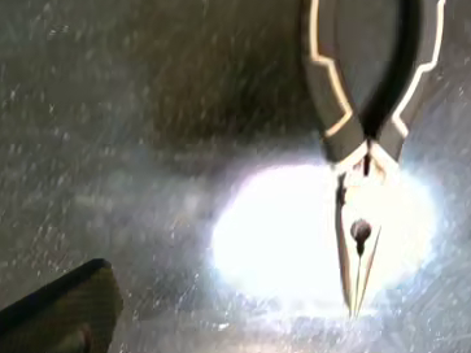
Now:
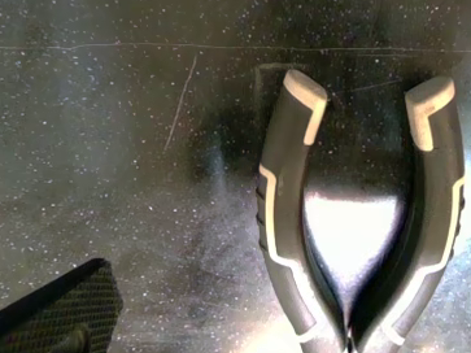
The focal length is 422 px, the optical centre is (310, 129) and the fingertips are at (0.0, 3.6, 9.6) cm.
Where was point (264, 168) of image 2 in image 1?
out of view
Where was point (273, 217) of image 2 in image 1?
[316, 22]
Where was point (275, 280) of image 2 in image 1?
[313, 82]
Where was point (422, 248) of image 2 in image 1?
[419, 52]
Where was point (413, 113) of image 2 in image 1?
out of view
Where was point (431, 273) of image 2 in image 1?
[425, 71]
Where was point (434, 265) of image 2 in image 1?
[427, 64]
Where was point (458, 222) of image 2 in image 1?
[442, 33]
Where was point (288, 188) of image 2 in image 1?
[328, 1]
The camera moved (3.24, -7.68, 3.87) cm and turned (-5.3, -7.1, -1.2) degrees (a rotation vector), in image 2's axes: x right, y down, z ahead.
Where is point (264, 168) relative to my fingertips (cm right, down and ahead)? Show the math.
Match in image 1: out of view, so can't triangulate
Estimated depth ≈ 11.2 cm
Right of the camera = (x - centre x) * depth / focal length = (264 - 310) * 11.2 / 422 = -1.2 cm
Down from the camera = (y - centre y) * depth / focal length = (168 - 129) * 11.2 / 422 = 1.0 cm
Offset = (right, down, depth) - fingertips = (-1.2, 1.0, 11.2) - (0.0, 3.6, 9.6) = (-1.2, -2.6, 1.6) cm
Between the fingers? no
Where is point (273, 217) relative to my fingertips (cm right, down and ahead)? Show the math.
Match in image 1: (316, 22)
Lens distortion: small
Corrected for the turn = (316, 22) rotated by (5.3, 7.1, 1.2) degrees = (372, -21)
Parallax in y = -21 - 217 = -238 px
Pixels from centre = -21 - 129 = -150 px
Depth = (focal length * move down - pixels from centre * move ahead) / parallax = (422 * (-7.68) - (-150) * 3.87) / (-238) = (-3240.96 - (-580.5)) / (-238) = -2660.46 / (-238) = 11.2 cm
Right of the camera = (x - centre x) * depth / focal length = (273 - 310) * 11.2 / 422 = -1.0 cm
Down from the camera = (y - centre y) * depth / focal length = (217 - 129) * 11.2 / 422 = 2.3 cm
Offset = (right, down, depth) - fingertips = (-1.0, 2.3, 11.2) - (0.0, 3.6, 9.6) = (-1.0, -1.3, 1.6) cm
Between the fingers? no
